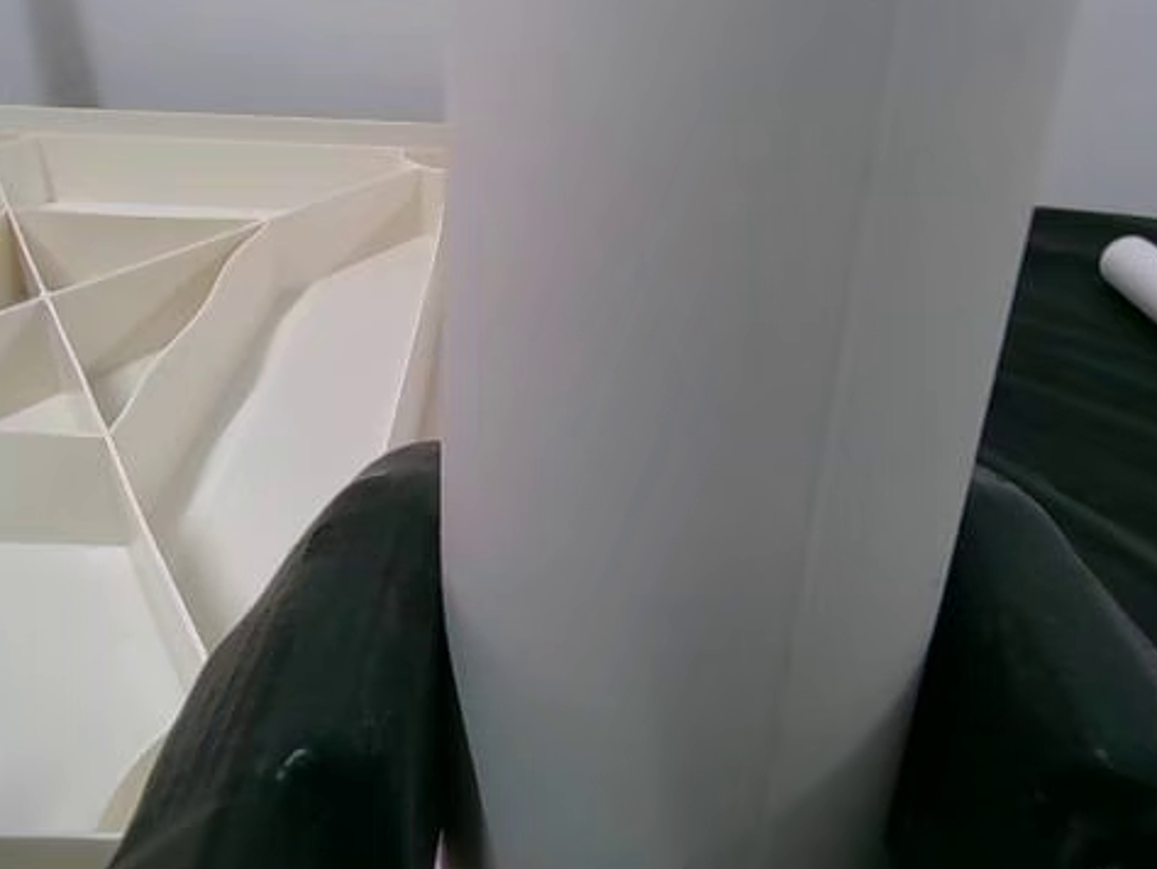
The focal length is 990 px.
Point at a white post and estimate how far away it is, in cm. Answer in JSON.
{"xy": [757, 42], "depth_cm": 5.2}
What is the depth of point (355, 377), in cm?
31.3
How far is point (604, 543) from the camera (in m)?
0.057
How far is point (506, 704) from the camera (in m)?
0.063
